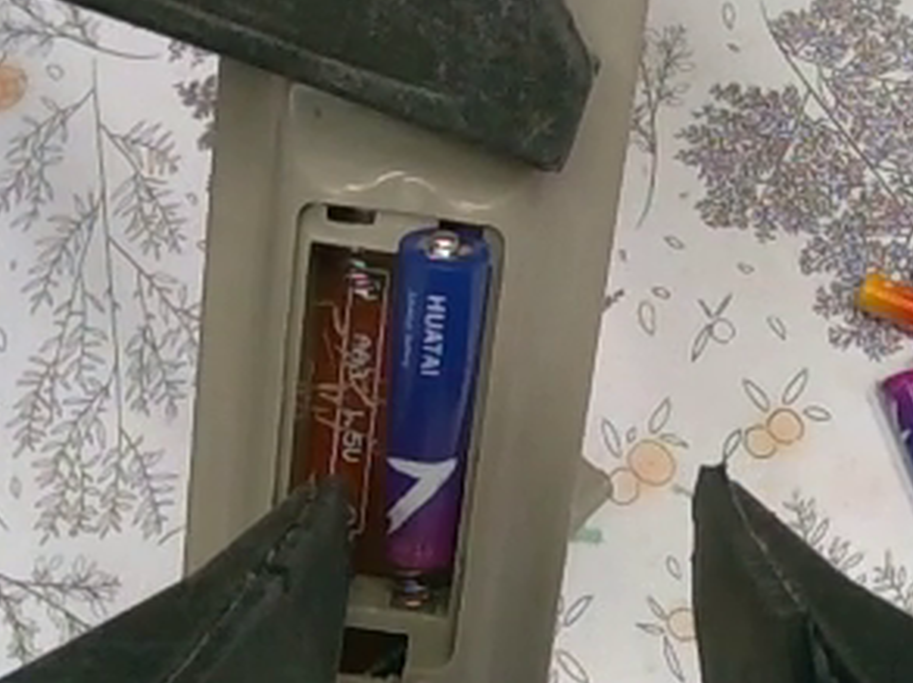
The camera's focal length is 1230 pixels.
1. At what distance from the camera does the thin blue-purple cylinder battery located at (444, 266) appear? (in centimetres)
13.9
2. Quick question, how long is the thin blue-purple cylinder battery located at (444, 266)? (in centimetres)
4.3
